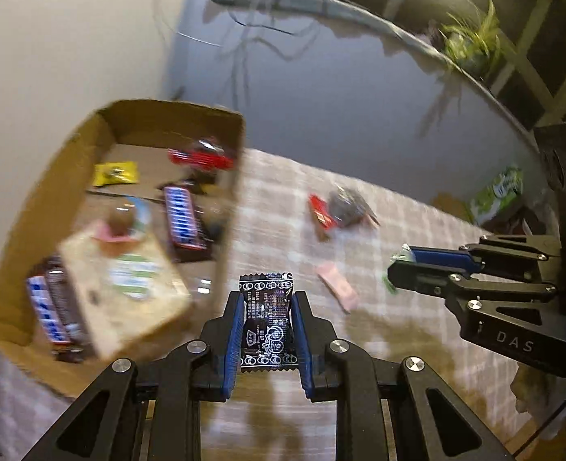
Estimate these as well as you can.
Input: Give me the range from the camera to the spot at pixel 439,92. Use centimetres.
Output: about 52.0 centimetres
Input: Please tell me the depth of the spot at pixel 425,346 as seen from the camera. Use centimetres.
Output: about 22.0 centimetres
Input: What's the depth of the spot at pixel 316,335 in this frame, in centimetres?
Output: about 8.7 centimetres
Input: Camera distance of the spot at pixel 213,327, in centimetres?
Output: about 8.9 centimetres
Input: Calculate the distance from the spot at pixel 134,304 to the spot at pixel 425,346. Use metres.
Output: about 0.276 metres
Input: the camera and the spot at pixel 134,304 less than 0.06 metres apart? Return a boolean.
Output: false
